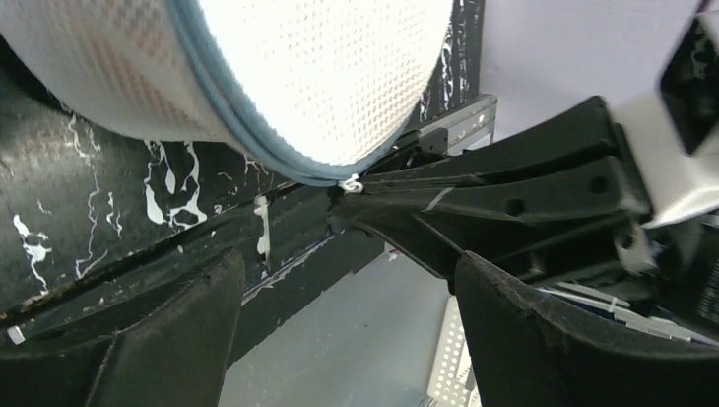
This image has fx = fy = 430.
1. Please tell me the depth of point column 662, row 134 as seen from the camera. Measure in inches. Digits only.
6.9
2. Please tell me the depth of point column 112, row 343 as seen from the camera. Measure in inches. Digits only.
2.8
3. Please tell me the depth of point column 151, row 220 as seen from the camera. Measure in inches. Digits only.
10.1
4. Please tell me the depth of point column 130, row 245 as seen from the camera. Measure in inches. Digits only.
9.8
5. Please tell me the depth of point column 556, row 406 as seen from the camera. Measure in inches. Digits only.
3.0
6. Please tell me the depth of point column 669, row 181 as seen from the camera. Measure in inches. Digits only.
6.6
